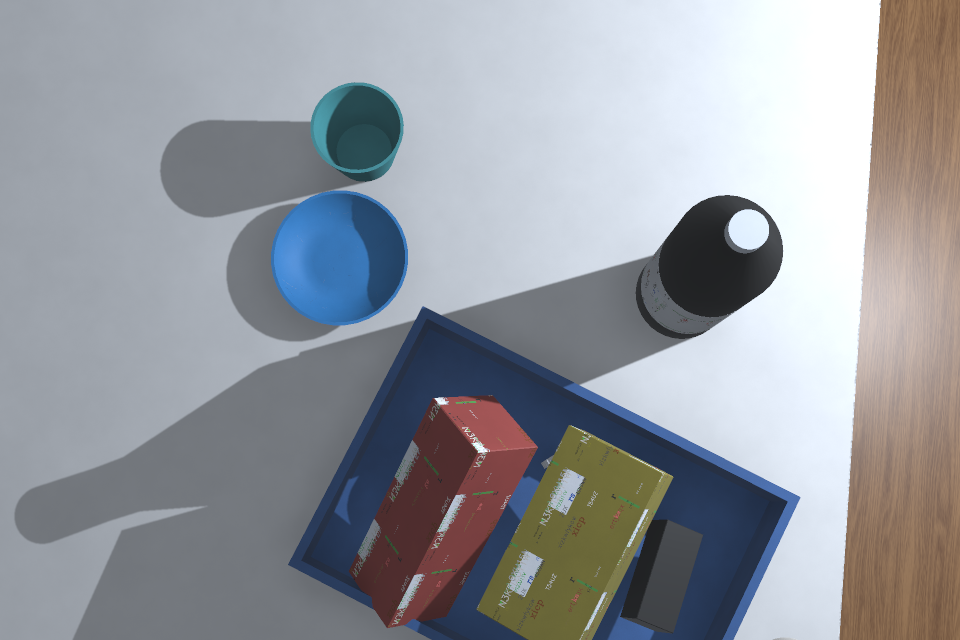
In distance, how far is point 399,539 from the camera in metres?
1.130

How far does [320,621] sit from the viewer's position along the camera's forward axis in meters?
1.229

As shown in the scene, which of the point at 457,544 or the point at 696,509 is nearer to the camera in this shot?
the point at 457,544

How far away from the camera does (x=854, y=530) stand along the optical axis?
6.167 ft

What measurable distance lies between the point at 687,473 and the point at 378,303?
33.5 centimetres

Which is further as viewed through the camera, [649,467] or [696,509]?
[696,509]

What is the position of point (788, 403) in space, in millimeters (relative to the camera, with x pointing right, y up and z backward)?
(296, -80, -1260)

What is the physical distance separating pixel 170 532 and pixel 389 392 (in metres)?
0.253

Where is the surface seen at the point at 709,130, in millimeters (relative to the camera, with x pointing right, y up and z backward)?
(226, 187, -1295)

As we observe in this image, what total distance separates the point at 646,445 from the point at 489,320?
19.2cm

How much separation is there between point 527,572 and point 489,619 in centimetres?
13.2

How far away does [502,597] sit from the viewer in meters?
1.120

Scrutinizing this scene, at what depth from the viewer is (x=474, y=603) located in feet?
4.035

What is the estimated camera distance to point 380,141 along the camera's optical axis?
1.287 metres

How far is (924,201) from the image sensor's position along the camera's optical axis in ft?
6.380

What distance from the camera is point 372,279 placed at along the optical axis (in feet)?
4.162

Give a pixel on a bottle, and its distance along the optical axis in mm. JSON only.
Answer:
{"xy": [709, 266], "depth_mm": 1011}

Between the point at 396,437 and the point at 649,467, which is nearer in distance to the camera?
the point at 649,467

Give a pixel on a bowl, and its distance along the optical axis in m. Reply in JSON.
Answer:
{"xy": [339, 257], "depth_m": 1.271}
